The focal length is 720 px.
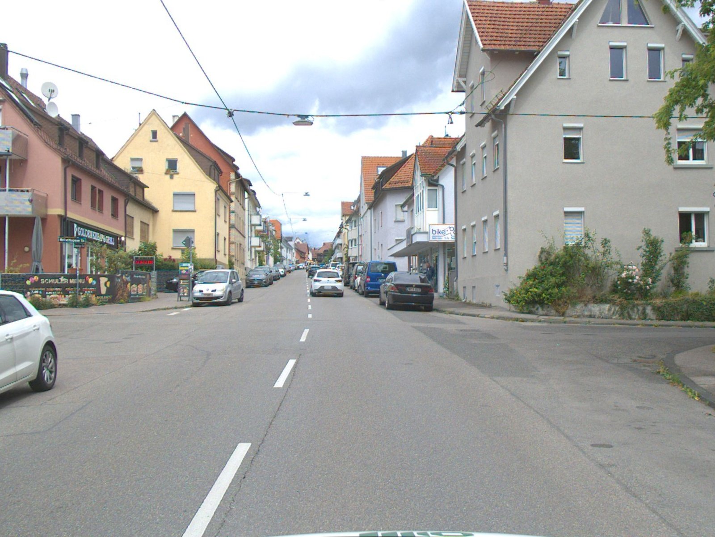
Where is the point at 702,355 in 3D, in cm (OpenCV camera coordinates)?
(623, 149, 1286)

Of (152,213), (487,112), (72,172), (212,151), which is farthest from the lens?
(212,151)

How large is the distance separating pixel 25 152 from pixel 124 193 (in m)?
12.3

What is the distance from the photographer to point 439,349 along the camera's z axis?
47.1ft

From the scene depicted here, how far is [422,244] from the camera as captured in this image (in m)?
43.2

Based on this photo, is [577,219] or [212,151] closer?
[577,219]

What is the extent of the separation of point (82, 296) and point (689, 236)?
2433 cm

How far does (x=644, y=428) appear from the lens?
23.9 feet

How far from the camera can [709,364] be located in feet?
38.3

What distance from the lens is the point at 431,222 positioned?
41498mm

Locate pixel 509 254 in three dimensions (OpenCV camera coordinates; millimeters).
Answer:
(5561, -494, 26307)

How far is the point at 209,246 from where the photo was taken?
195 ft

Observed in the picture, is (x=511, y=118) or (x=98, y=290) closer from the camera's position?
(x=511, y=118)

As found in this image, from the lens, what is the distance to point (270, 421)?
7.34 m

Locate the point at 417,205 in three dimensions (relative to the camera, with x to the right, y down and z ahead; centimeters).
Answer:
(369, -367, 4409)

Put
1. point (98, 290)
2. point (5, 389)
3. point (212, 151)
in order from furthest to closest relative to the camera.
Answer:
point (212, 151), point (98, 290), point (5, 389)

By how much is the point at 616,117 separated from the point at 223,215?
43.9 m

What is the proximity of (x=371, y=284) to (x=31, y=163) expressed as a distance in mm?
18310

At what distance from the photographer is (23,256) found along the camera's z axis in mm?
35887

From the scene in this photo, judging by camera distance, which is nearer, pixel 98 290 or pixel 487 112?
pixel 487 112

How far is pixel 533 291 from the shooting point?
1000 inches

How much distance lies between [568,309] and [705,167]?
7.70 metres

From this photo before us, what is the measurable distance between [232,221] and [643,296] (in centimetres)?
5546
